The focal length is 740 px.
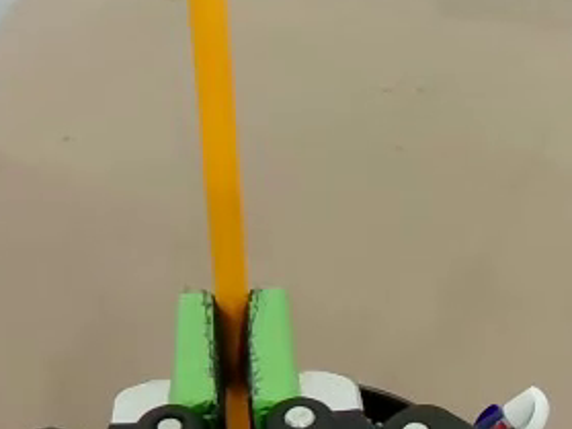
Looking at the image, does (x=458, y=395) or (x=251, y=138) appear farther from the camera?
(x=251, y=138)

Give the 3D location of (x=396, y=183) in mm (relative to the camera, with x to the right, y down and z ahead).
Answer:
(63, -17, 419)

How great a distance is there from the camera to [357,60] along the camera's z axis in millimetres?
532

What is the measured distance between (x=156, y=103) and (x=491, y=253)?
23.1 centimetres

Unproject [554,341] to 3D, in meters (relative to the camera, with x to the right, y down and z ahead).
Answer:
(0.125, 0.061, 0.329)

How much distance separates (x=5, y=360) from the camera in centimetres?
30.1

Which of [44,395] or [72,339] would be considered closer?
[44,395]

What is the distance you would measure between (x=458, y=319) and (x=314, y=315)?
0.221 ft

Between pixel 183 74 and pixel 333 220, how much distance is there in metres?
0.18

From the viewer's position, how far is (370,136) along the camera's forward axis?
0.46 metres

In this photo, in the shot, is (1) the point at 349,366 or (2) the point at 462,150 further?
(2) the point at 462,150

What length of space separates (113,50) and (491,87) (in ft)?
0.91

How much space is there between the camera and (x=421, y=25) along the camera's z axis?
1.928 feet

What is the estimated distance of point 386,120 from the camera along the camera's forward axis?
47.0cm

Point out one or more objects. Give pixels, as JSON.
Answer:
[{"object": "pencil", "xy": [210, 87]}]

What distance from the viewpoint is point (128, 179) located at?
15.99 inches

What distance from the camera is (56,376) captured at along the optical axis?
0.30 meters

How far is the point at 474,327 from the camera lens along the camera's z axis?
13.17 inches
